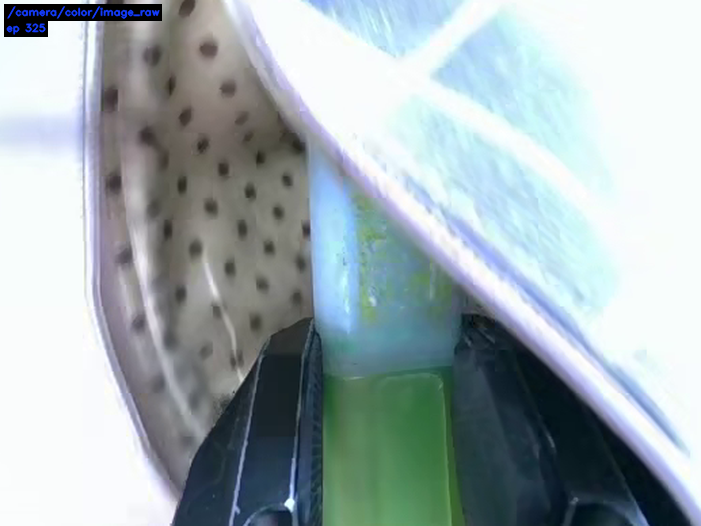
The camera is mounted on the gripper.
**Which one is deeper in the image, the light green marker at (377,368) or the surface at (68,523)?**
the surface at (68,523)

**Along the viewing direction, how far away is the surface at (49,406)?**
12.4cm

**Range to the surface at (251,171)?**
11.2cm

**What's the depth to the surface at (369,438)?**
8.5cm

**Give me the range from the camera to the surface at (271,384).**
7.2cm

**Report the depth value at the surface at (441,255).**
8.0cm

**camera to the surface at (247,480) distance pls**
5.9cm

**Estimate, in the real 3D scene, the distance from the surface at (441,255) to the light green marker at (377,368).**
2.0cm

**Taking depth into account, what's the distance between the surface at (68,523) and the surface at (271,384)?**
9.4cm

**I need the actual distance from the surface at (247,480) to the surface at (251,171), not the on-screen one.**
6.9cm

